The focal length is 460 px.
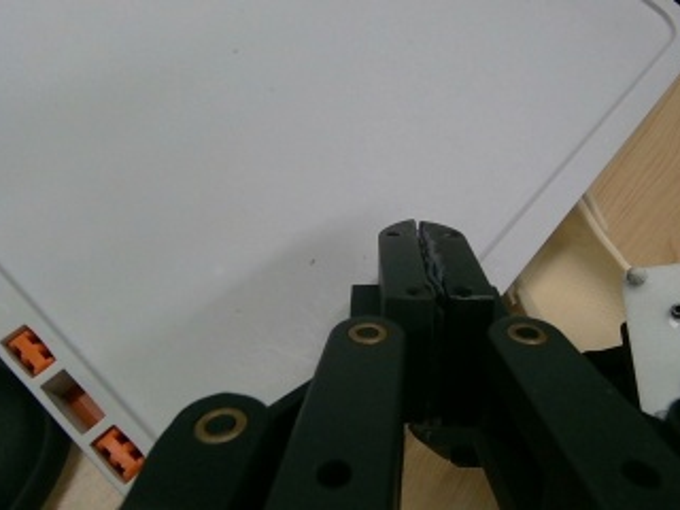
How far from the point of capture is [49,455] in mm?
220

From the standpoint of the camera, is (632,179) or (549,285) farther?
(632,179)

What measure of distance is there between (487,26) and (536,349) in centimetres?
13.0

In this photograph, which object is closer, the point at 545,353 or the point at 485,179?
the point at 545,353

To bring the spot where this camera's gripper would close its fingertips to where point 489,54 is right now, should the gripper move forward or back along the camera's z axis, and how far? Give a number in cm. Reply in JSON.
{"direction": "forward", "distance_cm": 3.8}

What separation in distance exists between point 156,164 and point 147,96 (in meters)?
0.02

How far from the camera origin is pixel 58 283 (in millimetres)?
100

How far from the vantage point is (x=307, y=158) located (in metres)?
0.12

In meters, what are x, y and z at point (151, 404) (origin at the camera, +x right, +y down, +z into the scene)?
(-0.037, 0.029, 0.093)

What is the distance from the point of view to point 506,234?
0.12 m

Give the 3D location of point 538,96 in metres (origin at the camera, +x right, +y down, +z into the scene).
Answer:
(0.064, -0.051, 0.143)

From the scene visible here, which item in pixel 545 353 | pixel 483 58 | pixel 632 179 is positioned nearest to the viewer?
pixel 545 353

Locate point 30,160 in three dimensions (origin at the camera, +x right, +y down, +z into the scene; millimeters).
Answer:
(-71, -22, 111)

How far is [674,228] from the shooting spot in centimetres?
34.8

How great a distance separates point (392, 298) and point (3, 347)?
7.4 cm

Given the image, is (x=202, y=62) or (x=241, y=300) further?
(x=202, y=62)

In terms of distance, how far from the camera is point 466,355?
0.254 feet

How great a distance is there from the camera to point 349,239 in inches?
4.53

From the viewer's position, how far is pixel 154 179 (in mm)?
114

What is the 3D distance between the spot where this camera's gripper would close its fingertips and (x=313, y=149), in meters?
0.04

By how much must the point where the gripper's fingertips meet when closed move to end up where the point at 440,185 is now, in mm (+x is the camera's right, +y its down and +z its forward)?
(10, -21, 14)

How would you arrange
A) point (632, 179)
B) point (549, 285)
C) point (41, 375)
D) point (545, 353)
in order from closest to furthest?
point (545, 353) → point (41, 375) → point (549, 285) → point (632, 179)

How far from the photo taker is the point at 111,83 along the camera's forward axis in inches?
4.85

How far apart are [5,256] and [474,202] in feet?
0.36

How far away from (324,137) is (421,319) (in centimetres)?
6.9

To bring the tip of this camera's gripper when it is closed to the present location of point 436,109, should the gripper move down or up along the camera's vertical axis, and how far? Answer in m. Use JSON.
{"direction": "up", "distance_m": 0.045}

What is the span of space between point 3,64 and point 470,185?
124 millimetres
